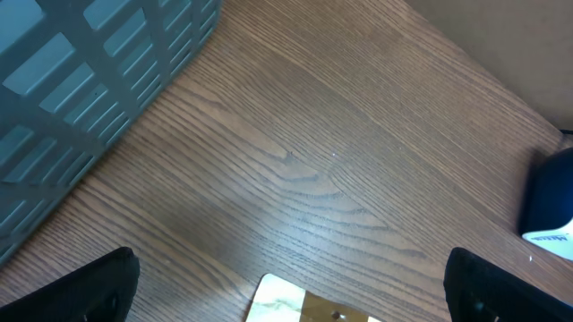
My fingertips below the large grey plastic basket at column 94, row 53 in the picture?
Yes.
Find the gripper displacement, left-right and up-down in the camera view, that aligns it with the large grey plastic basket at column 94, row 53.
8.4 centimeters left and 5.9 centimeters up.
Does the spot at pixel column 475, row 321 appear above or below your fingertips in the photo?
Below.
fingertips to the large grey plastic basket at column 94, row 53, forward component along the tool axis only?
6.4 centimeters.
